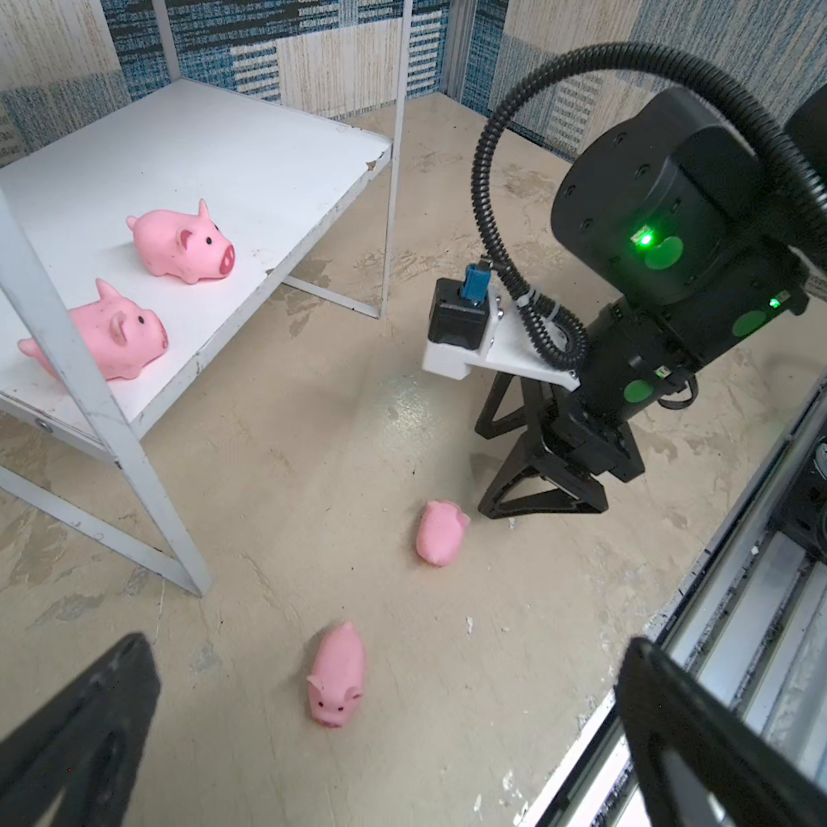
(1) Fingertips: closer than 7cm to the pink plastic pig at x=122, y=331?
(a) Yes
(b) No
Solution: b
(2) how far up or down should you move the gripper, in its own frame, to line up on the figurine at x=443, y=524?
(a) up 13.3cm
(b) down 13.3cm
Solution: b
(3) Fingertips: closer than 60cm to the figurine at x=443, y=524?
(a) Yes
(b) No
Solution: a
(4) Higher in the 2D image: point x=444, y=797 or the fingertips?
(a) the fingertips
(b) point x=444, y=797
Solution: a
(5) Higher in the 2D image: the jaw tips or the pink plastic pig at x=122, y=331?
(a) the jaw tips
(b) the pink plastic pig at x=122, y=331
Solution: b
